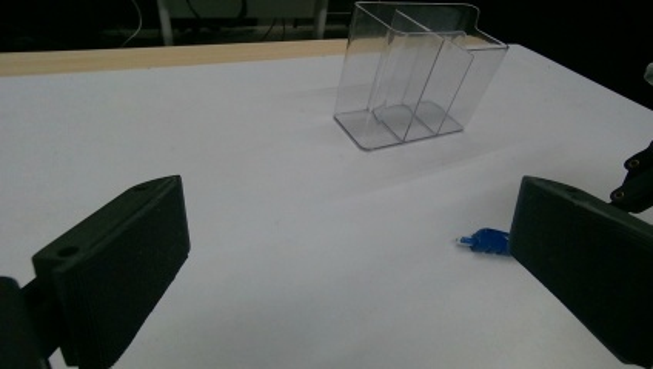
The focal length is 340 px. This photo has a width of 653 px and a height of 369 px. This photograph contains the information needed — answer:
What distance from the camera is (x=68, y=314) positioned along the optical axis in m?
0.054

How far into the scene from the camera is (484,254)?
22.5cm

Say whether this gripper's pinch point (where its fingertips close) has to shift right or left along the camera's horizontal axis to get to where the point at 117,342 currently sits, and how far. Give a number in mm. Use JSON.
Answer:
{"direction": "left", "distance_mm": 49}

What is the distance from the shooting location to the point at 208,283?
7.11 inches

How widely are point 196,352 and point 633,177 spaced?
0.921ft

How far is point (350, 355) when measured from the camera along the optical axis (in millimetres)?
165

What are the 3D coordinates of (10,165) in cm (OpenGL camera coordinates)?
(-20.7, 1.3, -21.7)

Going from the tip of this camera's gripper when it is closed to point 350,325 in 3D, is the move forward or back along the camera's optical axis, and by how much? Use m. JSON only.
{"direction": "forward", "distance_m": 0.062}

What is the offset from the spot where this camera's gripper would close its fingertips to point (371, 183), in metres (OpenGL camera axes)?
(0.025, 0.008, -0.145)

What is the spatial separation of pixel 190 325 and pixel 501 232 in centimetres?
20.2

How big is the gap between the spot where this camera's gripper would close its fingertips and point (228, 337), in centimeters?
10.1

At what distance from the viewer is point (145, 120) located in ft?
0.896

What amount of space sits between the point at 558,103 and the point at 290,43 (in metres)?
0.367

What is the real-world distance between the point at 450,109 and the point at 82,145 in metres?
0.298

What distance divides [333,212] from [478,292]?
103mm

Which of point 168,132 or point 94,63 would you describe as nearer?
point 168,132

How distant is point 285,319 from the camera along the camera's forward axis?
17.3 centimetres

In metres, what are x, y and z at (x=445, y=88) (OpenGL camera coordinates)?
(0.099, 0.080, -0.277)

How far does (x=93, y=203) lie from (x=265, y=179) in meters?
0.109

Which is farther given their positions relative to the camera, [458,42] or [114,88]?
[114,88]

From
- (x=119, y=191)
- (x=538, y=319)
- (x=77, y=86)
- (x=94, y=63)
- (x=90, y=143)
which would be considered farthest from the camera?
(x=94, y=63)

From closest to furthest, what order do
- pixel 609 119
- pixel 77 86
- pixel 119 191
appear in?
pixel 119 191 < pixel 77 86 < pixel 609 119

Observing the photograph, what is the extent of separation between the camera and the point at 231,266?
0.622ft

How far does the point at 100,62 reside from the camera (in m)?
0.366

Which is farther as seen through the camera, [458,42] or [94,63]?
[94,63]

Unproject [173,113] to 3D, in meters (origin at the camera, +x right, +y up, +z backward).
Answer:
(-0.132, 0.062, -0.286)

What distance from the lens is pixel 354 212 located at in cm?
23.4
